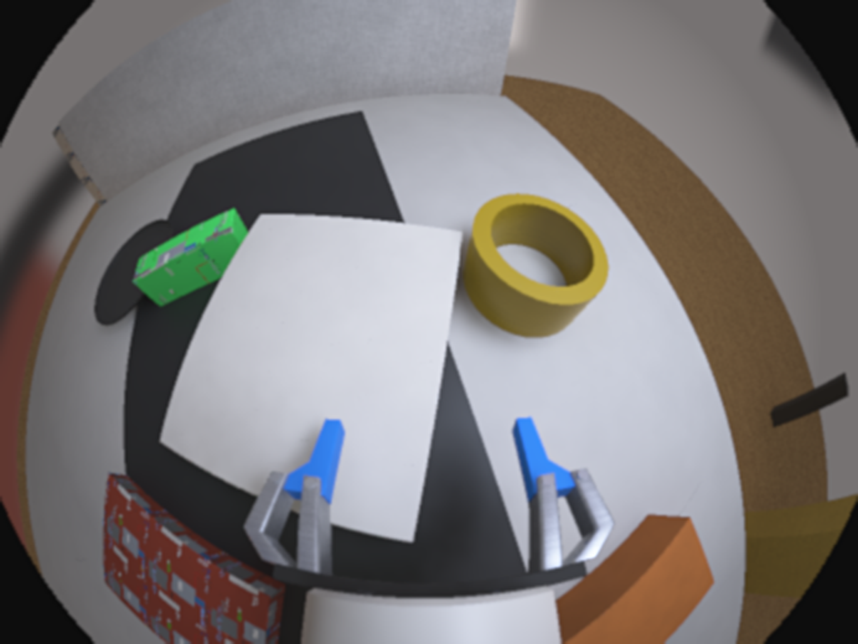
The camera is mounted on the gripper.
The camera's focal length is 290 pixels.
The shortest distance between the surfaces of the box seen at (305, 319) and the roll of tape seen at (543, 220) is 0.5 cm.
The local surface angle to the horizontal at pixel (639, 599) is 0°.
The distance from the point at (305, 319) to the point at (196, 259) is 13.4 cm.
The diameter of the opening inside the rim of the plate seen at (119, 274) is 15.2 cm.
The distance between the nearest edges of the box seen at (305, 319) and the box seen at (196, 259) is 0.9 cm.
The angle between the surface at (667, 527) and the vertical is 0°.
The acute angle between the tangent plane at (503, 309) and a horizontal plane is 90°.
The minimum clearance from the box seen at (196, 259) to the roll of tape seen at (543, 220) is 18.2 cm.
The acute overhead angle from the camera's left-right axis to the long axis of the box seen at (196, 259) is 21°.
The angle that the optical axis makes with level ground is 63°.
